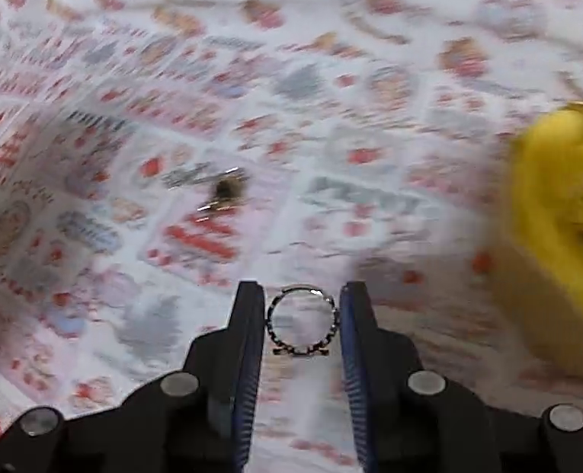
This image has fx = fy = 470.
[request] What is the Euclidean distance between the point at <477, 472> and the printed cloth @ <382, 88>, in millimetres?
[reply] approx. 233 mm
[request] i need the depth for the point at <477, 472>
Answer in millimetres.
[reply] approx. 59 mm
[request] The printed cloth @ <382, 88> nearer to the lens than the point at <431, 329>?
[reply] nope
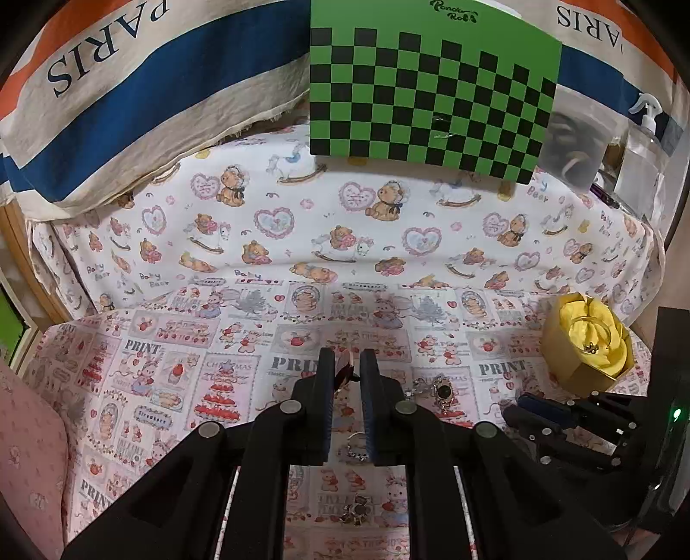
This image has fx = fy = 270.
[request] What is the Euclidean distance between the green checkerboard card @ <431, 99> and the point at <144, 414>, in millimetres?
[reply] approx. 319 mm
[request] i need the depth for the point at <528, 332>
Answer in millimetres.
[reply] approx. 232 mm
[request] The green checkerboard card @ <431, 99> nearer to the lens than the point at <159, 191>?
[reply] yep
